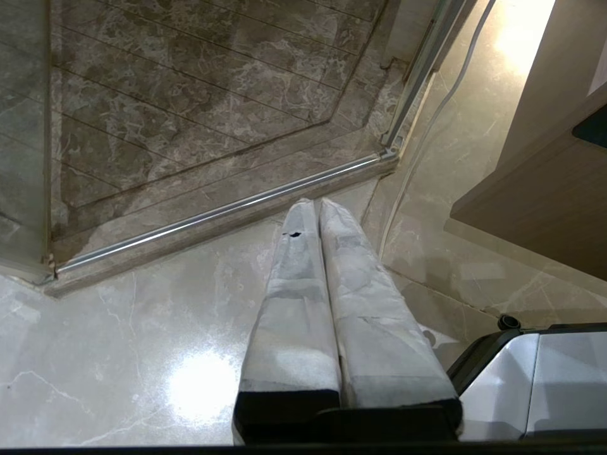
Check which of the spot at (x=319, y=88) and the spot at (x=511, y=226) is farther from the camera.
the spot at (x=319, y=88)
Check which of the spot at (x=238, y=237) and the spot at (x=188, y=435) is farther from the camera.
the spot at (x=238, y=237)
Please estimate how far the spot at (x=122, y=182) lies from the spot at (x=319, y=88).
32.8 cm
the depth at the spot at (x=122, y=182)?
56.8 cm
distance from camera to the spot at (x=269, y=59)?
65.1 cm
